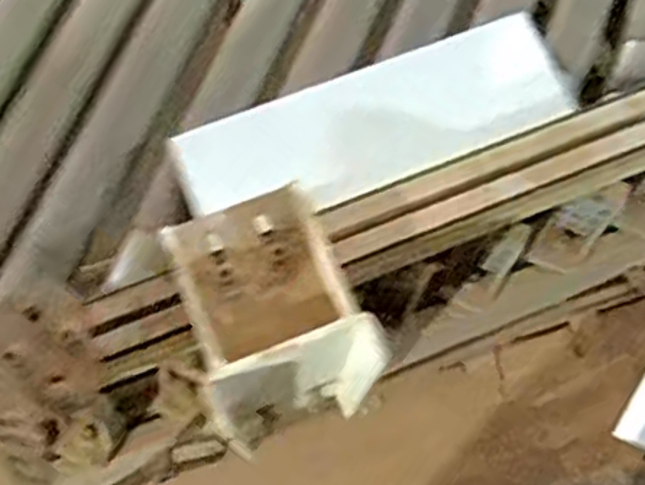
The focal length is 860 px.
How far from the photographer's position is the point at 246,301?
0.620m

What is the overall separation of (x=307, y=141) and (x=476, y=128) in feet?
0.486

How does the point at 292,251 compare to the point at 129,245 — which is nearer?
the point at 292,251

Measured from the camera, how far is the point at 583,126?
0.652 m

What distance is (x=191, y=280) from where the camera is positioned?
612 millimetres

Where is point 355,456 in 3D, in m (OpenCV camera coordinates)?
(0.042, 0.279, 1.118)

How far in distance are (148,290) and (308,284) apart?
0.118 meters

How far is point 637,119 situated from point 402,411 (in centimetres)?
55.9

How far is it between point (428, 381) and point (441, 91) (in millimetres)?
458

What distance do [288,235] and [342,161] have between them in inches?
5.13

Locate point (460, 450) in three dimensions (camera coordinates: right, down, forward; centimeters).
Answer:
(18.5, 27.8, 115.0)

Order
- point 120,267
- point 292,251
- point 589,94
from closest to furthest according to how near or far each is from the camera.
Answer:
1. point 292,251
2. point 120,267
3. point 589,94

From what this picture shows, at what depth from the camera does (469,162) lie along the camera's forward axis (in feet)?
2.156

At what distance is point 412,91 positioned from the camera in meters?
0.748

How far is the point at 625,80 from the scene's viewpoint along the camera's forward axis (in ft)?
2.603

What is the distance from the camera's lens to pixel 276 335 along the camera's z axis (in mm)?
621

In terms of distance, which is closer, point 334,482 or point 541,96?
point 541,96

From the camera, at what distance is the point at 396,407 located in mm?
1099

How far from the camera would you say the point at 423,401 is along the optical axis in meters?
1.103

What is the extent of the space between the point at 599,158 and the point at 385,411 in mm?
527

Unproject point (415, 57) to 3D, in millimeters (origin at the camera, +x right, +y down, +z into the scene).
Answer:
(81, -161, 753)

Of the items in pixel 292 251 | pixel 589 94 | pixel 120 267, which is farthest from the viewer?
pixel 589 94

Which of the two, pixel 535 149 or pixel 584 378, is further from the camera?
pixel 584 378
